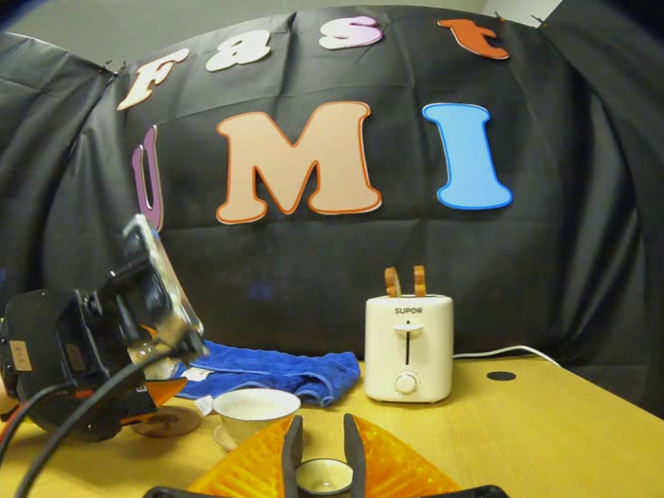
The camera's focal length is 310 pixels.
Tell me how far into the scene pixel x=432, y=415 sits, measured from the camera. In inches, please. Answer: About 12.8 inches from the camera.
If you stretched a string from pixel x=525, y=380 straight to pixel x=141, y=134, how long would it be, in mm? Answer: approx 1307 millimetres
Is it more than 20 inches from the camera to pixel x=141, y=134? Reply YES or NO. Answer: YES.
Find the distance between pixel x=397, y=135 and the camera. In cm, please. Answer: Depth: 64.6 centimetres.
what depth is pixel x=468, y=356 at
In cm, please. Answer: That's 57.6 centimetres.
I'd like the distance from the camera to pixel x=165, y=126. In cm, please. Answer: Estimated at 79.8 centimetres.
